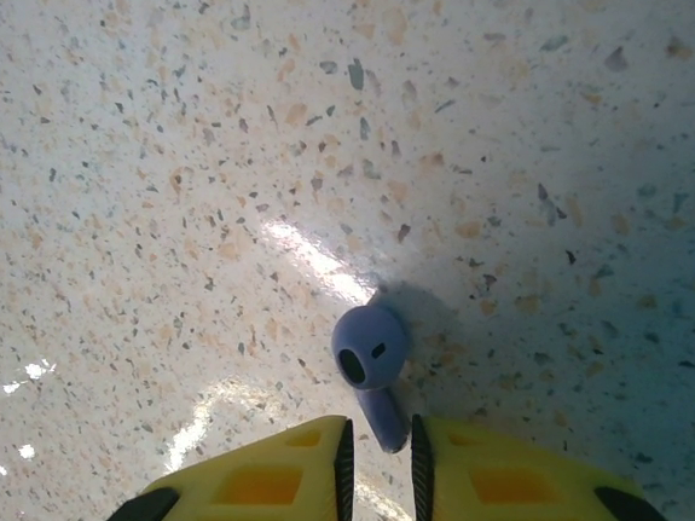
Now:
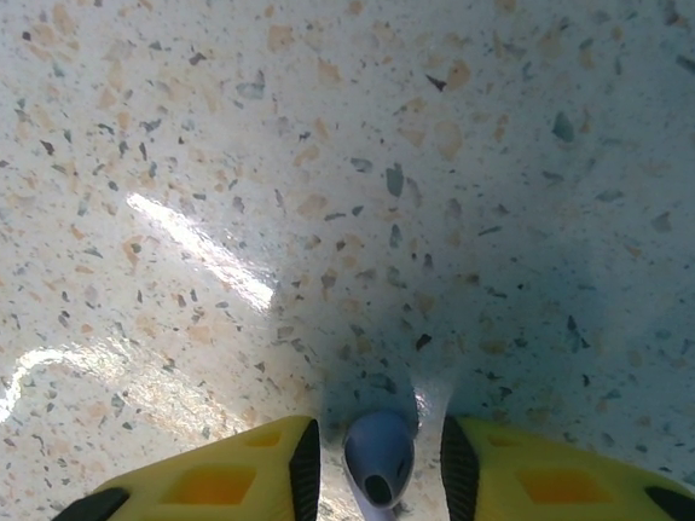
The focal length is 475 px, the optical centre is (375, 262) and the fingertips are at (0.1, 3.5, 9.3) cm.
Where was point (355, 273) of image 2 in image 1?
[337, 172]
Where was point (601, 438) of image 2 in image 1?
[602, 327]
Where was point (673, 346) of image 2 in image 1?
[662, 203]
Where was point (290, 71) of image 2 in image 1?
out of view
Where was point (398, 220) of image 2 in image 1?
[364, 112]
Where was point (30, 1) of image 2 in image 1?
out of view
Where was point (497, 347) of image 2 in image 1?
[472, 229]
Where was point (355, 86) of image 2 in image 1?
out of view
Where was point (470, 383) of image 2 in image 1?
[454, 274]
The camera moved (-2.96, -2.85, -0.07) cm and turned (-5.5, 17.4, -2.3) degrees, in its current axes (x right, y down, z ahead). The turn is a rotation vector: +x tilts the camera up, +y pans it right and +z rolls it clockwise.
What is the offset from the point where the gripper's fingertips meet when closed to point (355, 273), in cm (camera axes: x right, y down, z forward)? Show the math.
Same point in image 1: (337, 172)
Lens distortion: small
With the camera's turn undone = (337, 172) rotated by (5.5, -17.4, 2.3) degrees = (185, 110)
Disparity in x = 185 − 355 = -170 px
Pixels from centre = 185 − 375 = -190 px
Depth = (focal length × move right − pixels from centre × move ahead) / disparity = (475 × (-2.96) − (-190) × (-0.07)) / (-170) = (-1406 − 13.3) / (-170) = -1419.3 / (-170) = 8.3 cm
Right of the camera = (x − centre x) × depth / focal length = (355 − 375) × 8.3 / 475 = -0.3 cm
Down from the camera = (y − centre y) × depth / focal length = (273 − 262) × 8.3 / 475 = 0.2 cm
From the fingertips = (right, down, depth) − fingertips = (-0.3, 0.2, 8.3) − (0.1, 3.5, 9.3) = (-0.4, -3.3, -1.0) cm
Would the fingertips close on that exact spot? no
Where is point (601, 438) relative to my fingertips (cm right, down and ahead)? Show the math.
Same point in image 1: (602, 327)
Lens distortion: small
With the camera's turn undone = (602, 327) rotated by (5.5, -17.4, 2.3) degrees = (440, 282)
Disparity in x = 440 − 601 = -161 px
Pixels from centre = 440 − 375 = 65 px
Depth = (focal length × move right − pixels from centre × move ahead) / disparity = (475 × (-2.96) − 65 × (-0.07)) / (-161) = (-1406 − (-4.55)) / (-161) = -1401.45 / (-161) = 8.7 cm
Right of the camera = (x − centre x) × depth / focal length = (601 − 375) × 8.7 / 475 = 4.1 cm
Down from the camera = (y − centre y) × depth / focal length = (438 − 262) × 8.7 / 475 = 3.2 cm
From the fingertips = (right, down, depth) − fingertips = (4.1, 3.2, 8.7) − (0.1, 3.5, 9.3) = (4.0, -0.3, -0.6) cm
Would the fingertips close on that exact spot? maybe
